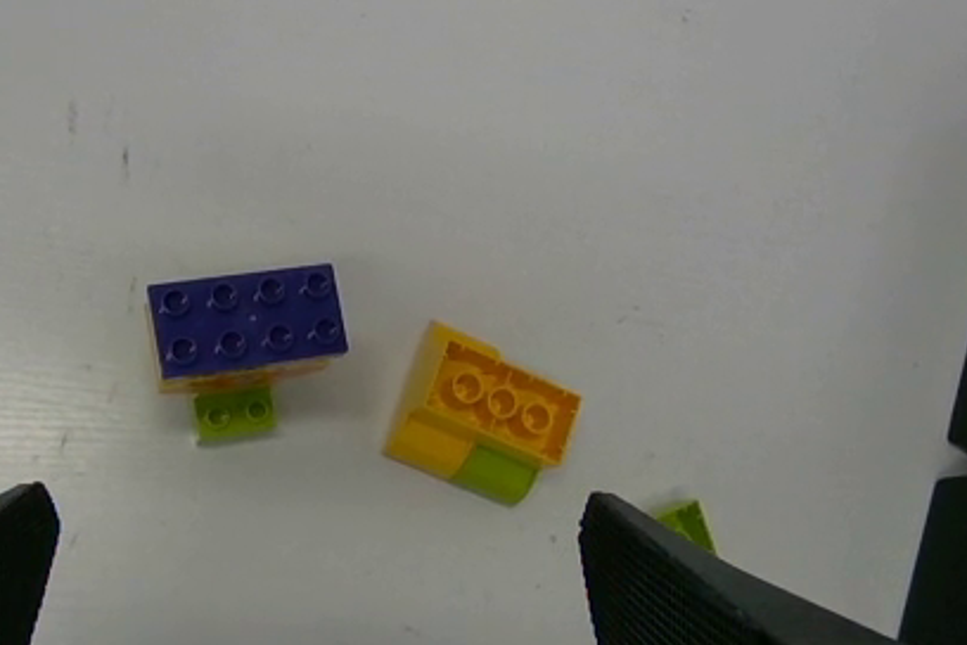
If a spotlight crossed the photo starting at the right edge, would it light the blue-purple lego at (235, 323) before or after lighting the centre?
after
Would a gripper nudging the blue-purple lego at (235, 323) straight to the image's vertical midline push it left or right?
right
